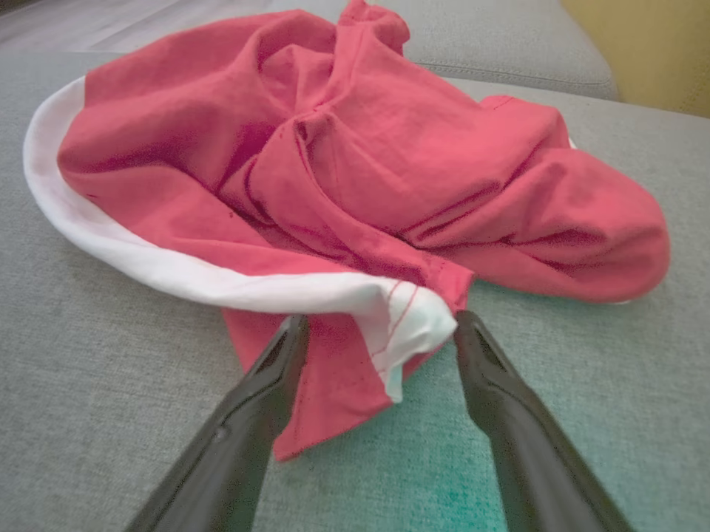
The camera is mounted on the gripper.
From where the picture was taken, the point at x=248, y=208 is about 15.3 cm away.
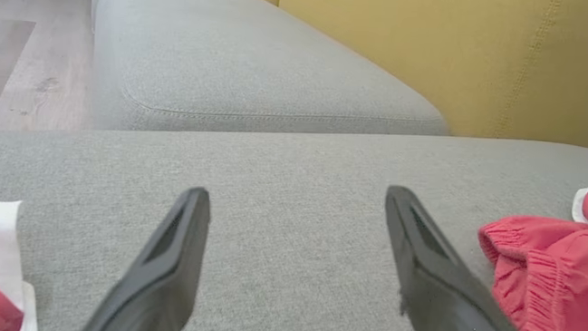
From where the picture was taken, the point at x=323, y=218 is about 30.7 cm away.
